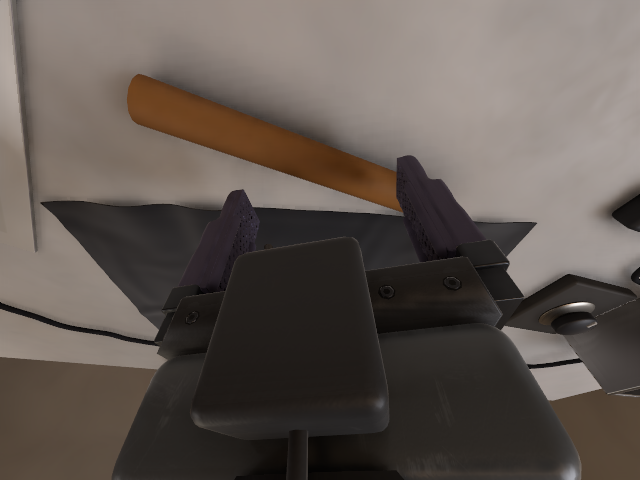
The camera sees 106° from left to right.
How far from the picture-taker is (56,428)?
1.23 metres

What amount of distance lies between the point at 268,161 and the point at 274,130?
0.77 inches

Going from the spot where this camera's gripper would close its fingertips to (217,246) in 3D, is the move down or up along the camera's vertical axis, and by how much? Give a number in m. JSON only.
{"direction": "down", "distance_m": 0.034}

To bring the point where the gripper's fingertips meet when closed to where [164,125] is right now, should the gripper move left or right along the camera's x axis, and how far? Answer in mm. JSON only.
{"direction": "left", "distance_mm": 93}

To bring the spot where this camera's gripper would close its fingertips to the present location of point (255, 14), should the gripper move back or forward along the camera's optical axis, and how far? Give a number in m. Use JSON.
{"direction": "back", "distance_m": 0.027}

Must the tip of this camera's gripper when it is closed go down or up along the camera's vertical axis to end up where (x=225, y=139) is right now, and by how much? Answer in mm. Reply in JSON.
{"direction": "up", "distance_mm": 31}

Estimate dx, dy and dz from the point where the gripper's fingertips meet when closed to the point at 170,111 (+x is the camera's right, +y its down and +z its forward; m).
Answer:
(-0.087, -0.043, -0.018)

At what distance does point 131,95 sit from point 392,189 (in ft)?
0.55

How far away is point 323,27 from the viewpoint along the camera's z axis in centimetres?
13.3

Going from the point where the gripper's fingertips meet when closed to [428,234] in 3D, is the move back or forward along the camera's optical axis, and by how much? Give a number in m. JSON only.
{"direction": "back", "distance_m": 0.059}

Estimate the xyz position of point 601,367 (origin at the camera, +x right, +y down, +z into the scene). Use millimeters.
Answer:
(422, 191, 359)

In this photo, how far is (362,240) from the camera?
0.814 ft

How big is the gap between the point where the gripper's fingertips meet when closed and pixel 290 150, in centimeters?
3.4

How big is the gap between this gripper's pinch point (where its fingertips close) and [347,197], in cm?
6.2

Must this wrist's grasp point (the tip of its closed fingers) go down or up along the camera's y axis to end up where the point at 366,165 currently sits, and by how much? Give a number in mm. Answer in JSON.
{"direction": "up", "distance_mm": 23}

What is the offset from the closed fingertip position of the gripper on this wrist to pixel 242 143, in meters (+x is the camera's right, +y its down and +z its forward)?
(-0.049, -0.030, -0.006)

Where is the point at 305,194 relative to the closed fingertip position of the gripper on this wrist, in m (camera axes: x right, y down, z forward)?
(-0.014, -0.009, 0.054)

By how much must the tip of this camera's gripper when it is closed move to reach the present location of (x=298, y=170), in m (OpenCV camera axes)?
(-0.016, -0.017, 0.008)

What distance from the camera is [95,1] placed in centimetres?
12.4
